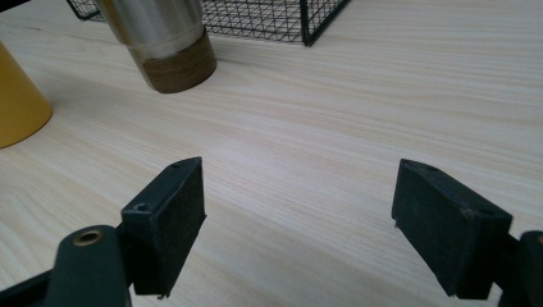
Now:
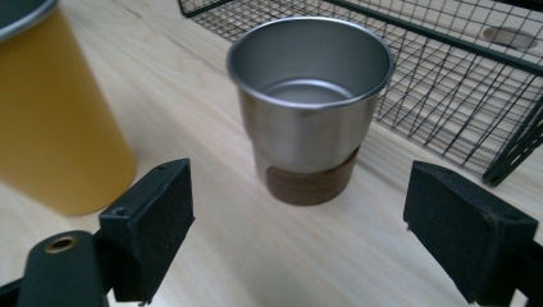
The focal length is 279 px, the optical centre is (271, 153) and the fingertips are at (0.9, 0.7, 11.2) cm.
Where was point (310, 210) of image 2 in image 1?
[188, 91]
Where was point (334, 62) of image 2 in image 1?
out of view
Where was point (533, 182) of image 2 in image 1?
[337, 37]
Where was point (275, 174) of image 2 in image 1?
[150, 65]
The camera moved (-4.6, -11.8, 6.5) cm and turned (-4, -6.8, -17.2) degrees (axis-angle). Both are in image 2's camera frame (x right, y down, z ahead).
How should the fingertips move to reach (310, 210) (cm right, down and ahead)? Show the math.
Match in image 1: (188, 91)
Lens distortion: small
Without the rotation = (188, 91) rotated by (4, 6.8, 17.2) degrees = (246, 55)
Disparity in y = 55 - 210 = -155 px
Pixels from centre = 55 - 153 = -98 px
Depth = (focal length * move down - pixels from centre * move ahead) / disparity = (279 * (-11.8) - (-98) * 6.5) / (-155) = (-3292.2 - (-637)) / (-155) = -2655.2 / (-155) = 17.1 cm
Right of the camera = (x - centre x) * depth / focal length = (310 - 271) * 17.1 / 279 = 2.4 cm
Down from the camera = (y - centre y) * depth / focal length = (210 - 153) * 17.1 / 279 = 3.5 cm
Offset = (right, down, depth) - fingertips = (2.4, 3.5, 17.1) - (0.9, 0.7, 11.2) = (1.5, 2.8, 5.9) cm
Between the fingers? no
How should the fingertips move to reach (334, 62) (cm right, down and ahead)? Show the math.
Match in image 1: out of view, so can't triangulate
Depth by eye: about 16.4 cm
Right of the camera = (x - centre x) * depth / focal length = (334 - 271) * 16.4 / 279 = 3.7 cm
Down from the camera = (y - centre y) * depth / focal length = (62 - 153) * 16.4 / 279 = -5.3 cm
Offset = (right, down, depth) - fingertips = (3.7, -5.3, 16.4) - (0.9, 0.7, 11.2) = (2.8, -6.0, 5.2) cm
Between the fingers? no
